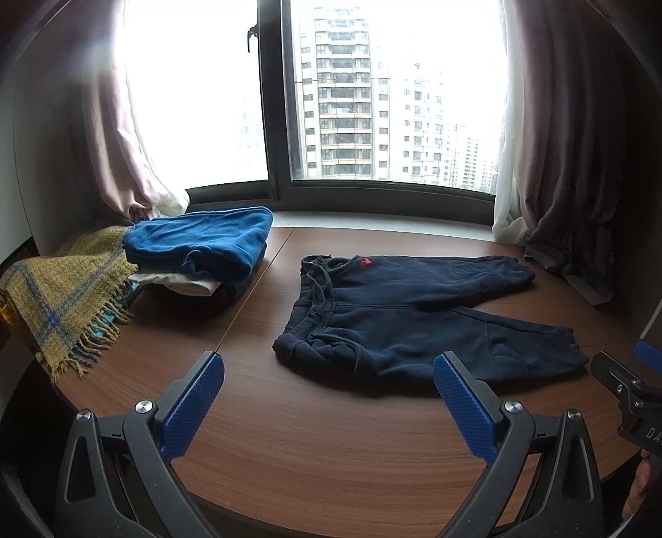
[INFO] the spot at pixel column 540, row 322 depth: 34 cm
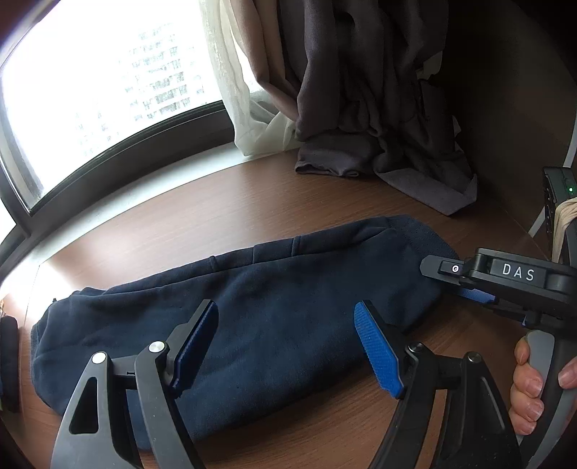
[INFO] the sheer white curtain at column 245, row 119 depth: 32 cm
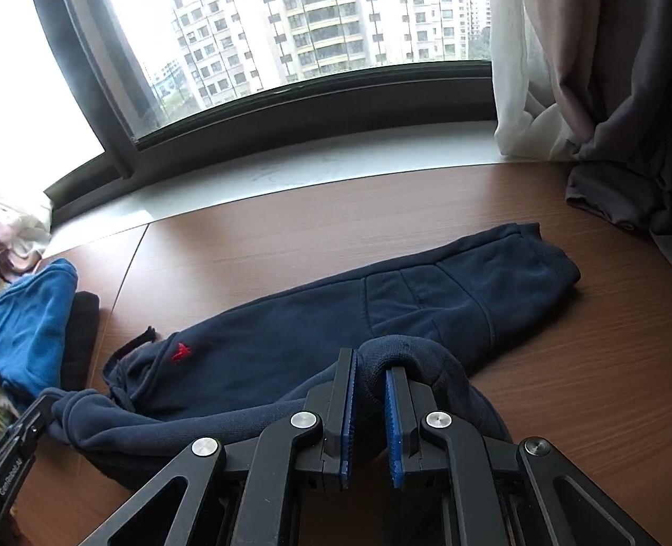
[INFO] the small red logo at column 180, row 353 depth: 29 cm
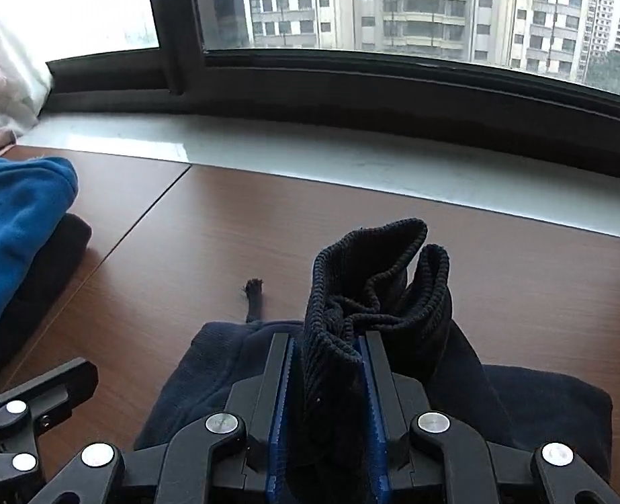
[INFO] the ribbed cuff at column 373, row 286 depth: 14 cm
